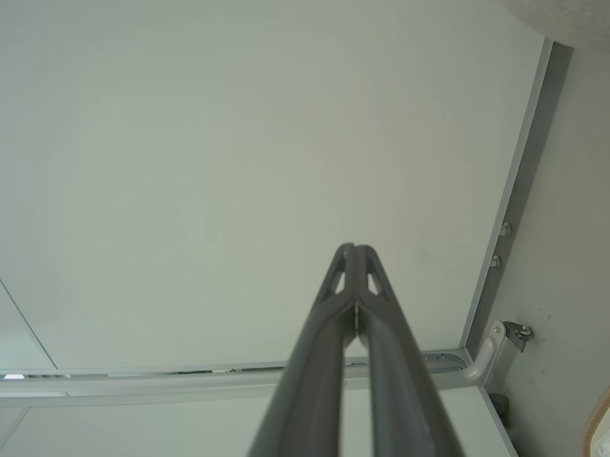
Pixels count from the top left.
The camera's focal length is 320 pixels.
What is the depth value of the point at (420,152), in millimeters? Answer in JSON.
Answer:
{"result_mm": 615}
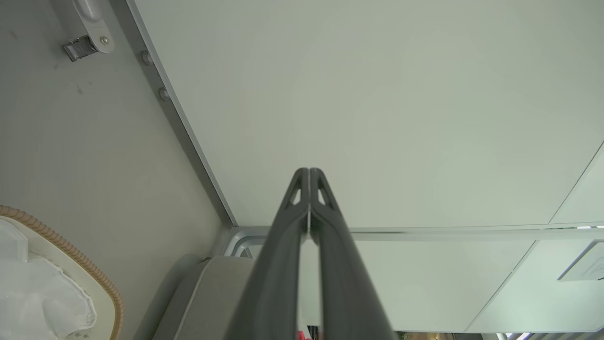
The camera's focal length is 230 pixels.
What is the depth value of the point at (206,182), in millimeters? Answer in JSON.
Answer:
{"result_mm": 862}
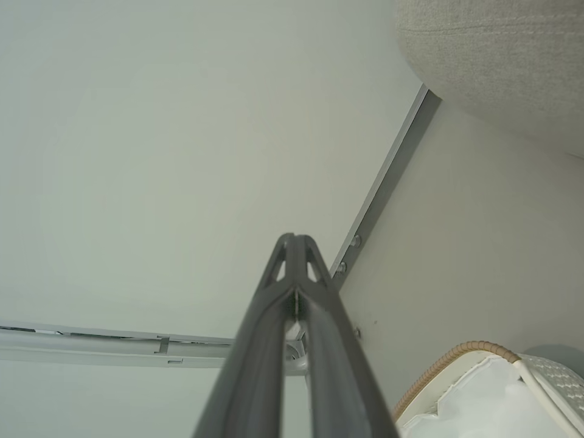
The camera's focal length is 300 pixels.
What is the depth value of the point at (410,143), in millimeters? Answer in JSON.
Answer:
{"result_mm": 749}
